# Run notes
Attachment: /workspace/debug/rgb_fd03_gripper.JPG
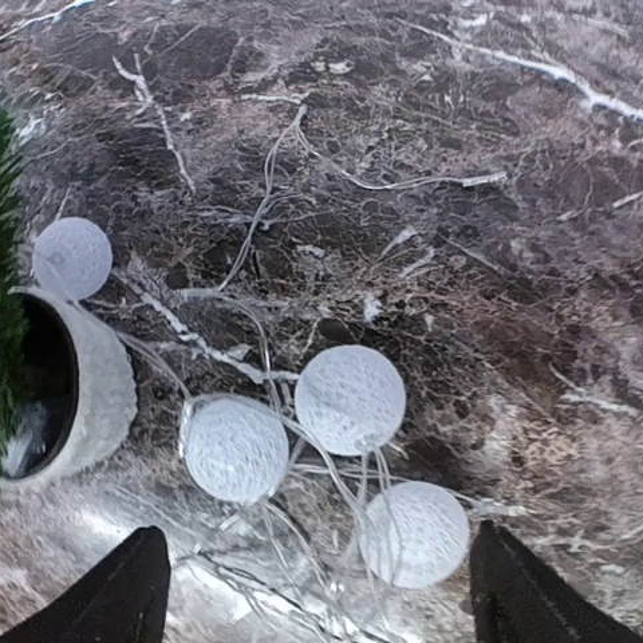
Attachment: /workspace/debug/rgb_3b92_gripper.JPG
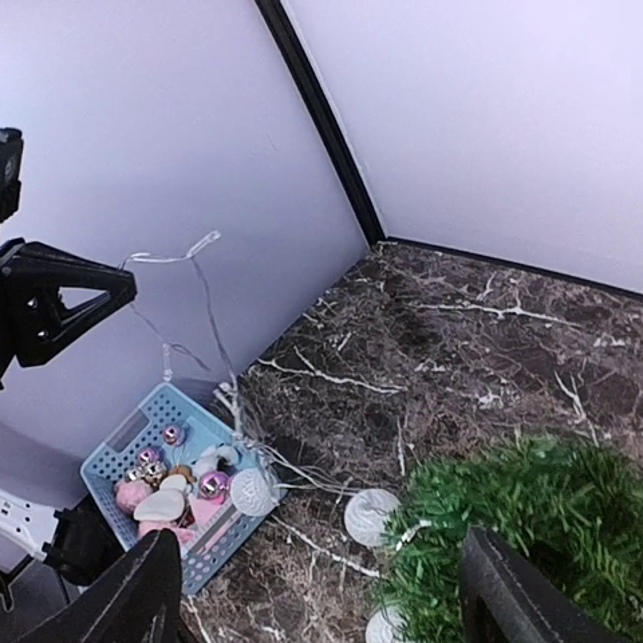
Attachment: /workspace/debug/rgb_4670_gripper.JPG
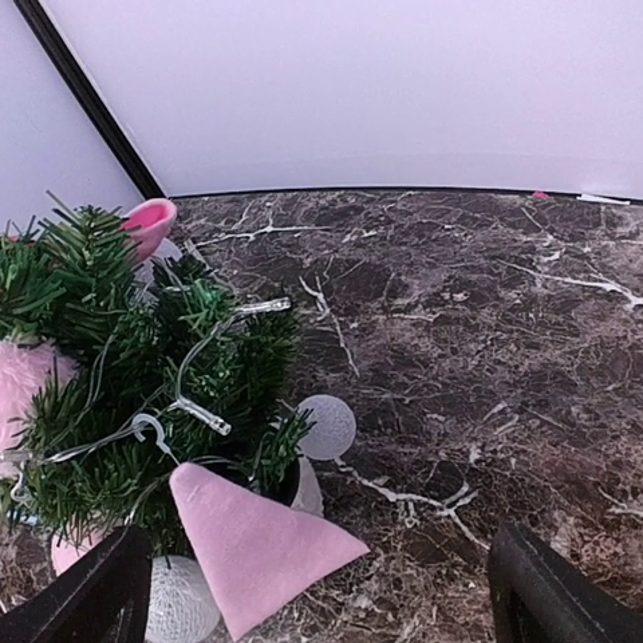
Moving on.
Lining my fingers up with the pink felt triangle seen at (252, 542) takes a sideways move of 2.9 cm to the left.
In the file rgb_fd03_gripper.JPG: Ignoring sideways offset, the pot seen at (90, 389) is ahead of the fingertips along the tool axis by 10.0 cm.
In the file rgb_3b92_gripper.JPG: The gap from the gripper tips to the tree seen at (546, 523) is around 12.4 cm.
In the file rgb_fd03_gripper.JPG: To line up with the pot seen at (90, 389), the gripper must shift left.
